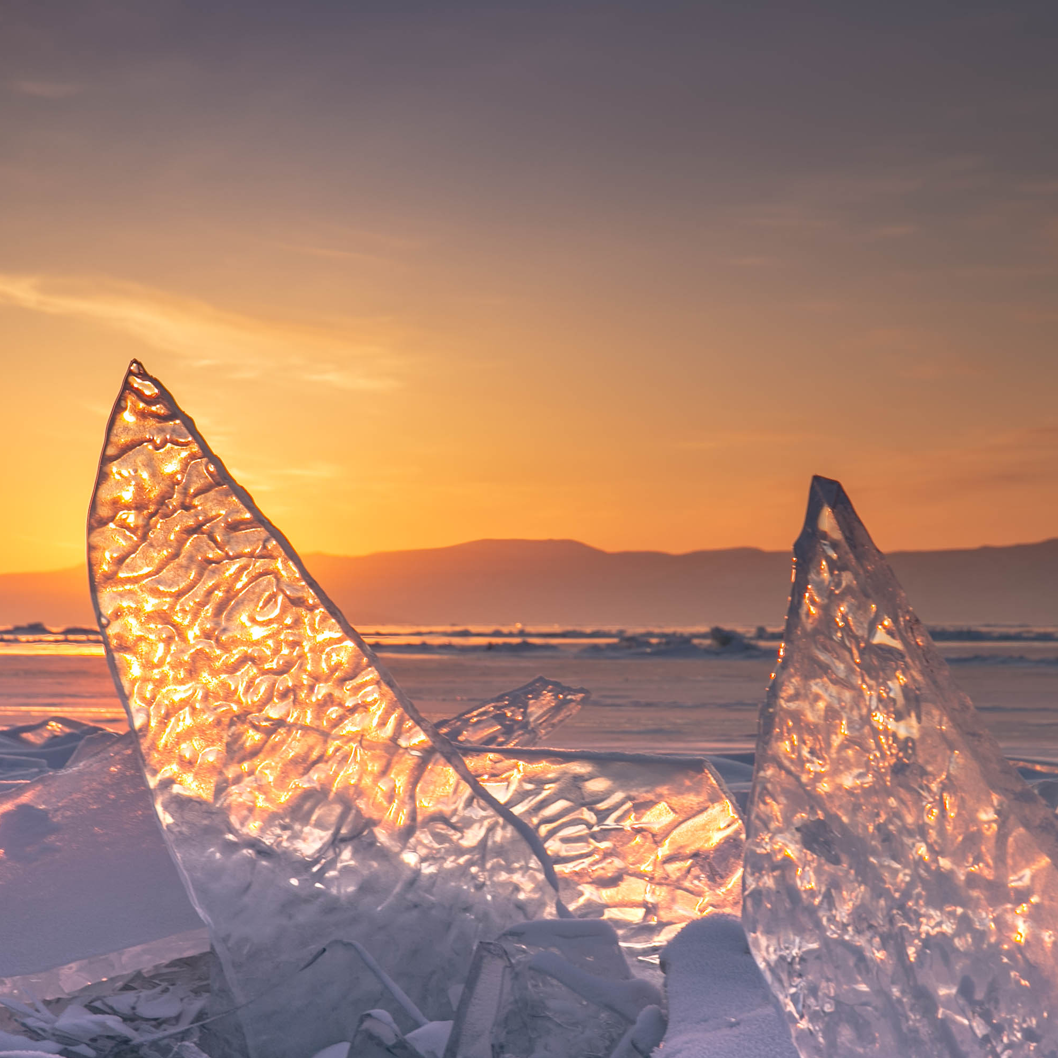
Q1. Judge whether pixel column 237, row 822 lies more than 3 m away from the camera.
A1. no

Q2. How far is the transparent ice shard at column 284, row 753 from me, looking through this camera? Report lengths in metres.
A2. 1.61 m

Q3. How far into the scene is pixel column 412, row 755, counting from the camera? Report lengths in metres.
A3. 1.67 m

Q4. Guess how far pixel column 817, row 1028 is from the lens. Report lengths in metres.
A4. 1.12 m

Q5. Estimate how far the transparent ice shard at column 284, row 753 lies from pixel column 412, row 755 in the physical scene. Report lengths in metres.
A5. 0.14 m

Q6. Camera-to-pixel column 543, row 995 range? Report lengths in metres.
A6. 1.57 m

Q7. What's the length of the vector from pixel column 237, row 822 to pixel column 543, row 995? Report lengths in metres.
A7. 0.36 m

